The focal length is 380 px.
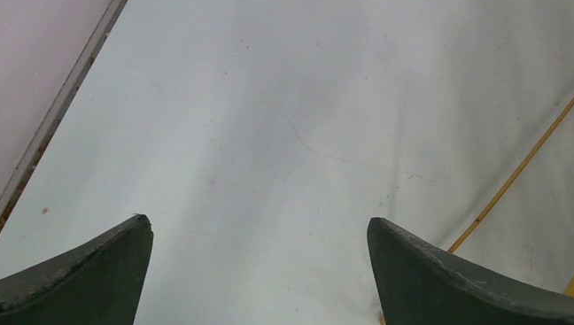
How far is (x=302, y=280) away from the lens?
1.162 ft

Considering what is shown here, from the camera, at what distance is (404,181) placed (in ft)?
1.328

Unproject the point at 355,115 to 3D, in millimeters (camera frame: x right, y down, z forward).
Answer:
(74, -51, 427)

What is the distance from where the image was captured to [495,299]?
0.073 meters

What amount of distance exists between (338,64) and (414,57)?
93 mm

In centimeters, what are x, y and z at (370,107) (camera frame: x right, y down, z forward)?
(9.2, -6.1, 43.3)

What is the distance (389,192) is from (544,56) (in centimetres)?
28.2

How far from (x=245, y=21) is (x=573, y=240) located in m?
0.427

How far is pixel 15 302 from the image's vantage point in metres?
0.065

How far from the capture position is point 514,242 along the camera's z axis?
39.6cm

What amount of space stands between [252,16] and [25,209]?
32.3cm

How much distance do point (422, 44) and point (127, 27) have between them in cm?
35.0

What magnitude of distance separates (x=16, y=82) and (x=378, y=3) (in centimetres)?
42.3

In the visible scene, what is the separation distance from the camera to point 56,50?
0.411m

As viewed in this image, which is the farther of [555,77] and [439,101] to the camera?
[555,77]

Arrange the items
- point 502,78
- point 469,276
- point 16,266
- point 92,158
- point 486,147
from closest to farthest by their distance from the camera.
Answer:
1. point 469,276
2. point 16,266
3. point 92,158
4. point 486,147
5. point 502,78

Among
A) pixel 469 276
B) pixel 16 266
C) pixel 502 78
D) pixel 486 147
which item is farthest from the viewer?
pixel 502 78

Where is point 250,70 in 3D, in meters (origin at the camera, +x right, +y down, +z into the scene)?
(-0.042, -0.103, 0.431)

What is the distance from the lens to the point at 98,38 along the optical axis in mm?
448

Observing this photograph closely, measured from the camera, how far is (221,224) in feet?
1.192

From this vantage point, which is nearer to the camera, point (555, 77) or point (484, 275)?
point (484, 275)

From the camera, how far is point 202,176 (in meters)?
0.379

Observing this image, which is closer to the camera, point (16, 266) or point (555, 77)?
point (16, 266)
